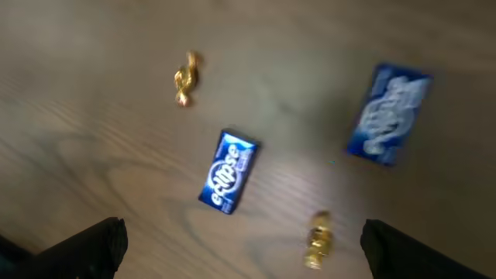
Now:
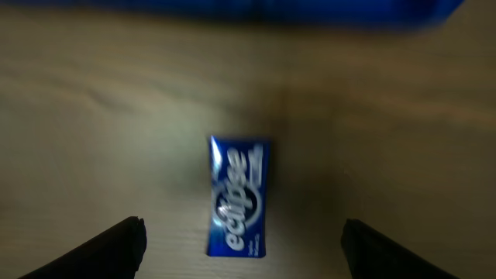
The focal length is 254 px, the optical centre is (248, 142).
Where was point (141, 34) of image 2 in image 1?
out of view
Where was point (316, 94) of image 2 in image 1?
[427, 58]
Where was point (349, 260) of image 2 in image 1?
on the gripper
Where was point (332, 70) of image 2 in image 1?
[449, 41]
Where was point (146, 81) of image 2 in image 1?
[291, 21]
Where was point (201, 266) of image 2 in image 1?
[286, 166]
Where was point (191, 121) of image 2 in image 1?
[314, 57]
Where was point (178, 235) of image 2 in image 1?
[277, 139]
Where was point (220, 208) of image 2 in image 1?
moved
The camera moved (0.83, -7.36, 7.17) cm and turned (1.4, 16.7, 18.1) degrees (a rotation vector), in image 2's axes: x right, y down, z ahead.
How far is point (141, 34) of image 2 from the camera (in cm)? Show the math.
Match in image 1: out of view, so can't triangulate
Estimated depth ≈ 20.9 cm
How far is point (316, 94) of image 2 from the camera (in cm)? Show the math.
Match in image 1: (427, 58)
Lens distortion: small
Corrected for the turn = (427, 58) rotated by (-1.4, -16.7, -18.1) degrees = (305, 41)
Disparity in y = 41 − 94 = -53 px
Pixels from centre = 41 − 142 = -101 px
Depth = (focal length × move down − pixels from centre × move ahead) / disparity = (254 × (-7.36) − (-101) × 7.17) / (-53) = (-1869.44 − (-724.17)) / (-53) = -1145.27 / (-53) = 21.6 cm
